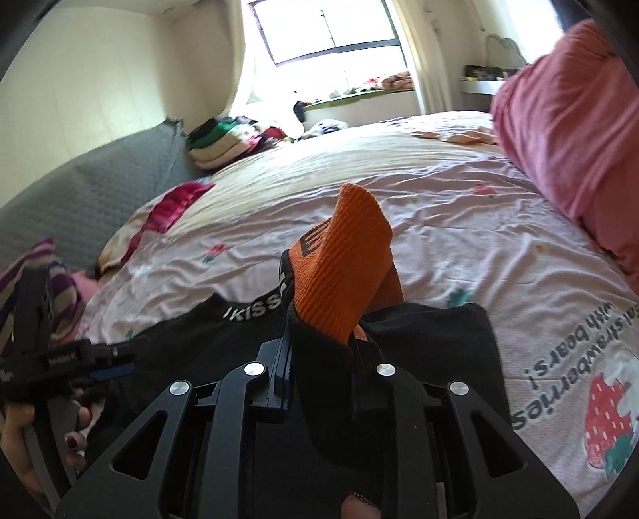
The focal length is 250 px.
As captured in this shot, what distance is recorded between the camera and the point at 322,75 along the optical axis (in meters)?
2.515

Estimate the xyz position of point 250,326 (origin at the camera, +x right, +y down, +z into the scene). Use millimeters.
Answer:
(-90, 87, 315)

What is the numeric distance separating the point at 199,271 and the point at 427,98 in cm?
273.6

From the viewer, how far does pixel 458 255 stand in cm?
29.2

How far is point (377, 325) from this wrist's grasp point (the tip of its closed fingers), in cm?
13.4

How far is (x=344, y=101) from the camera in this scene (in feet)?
7.427

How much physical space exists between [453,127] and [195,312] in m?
1.133

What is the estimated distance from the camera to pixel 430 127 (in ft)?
3.019

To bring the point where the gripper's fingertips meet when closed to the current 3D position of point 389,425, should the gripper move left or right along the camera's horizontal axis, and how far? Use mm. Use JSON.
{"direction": "right", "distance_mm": 19}

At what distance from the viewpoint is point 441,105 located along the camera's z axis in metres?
2.026

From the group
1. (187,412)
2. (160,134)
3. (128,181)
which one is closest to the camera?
(187,412)

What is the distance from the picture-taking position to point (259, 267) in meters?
0.430

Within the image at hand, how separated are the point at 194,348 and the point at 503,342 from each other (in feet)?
1.256

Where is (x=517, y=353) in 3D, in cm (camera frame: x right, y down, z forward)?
(18.8, 8.6, 16.2)

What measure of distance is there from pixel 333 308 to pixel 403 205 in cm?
40.7

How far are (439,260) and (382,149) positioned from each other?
2.165 ft

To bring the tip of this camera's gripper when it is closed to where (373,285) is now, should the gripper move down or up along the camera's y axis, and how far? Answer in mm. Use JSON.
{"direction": "up", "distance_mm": 28}

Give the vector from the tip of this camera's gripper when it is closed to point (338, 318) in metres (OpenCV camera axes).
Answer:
(0.006, -0.017, -0.046)

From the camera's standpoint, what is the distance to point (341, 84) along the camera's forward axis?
8.253ft

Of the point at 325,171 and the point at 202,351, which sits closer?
the point at 202,351

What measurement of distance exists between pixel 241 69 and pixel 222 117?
739 mm

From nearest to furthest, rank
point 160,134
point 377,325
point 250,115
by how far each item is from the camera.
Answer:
point 377,325, point 160,134, point 250,115

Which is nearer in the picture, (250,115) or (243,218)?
(243,218)

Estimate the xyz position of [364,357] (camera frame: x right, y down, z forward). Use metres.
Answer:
(0.017, 0.035, 0.086)

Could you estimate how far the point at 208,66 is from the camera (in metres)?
1.884

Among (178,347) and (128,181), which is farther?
(128,181)

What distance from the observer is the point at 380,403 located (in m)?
0.065
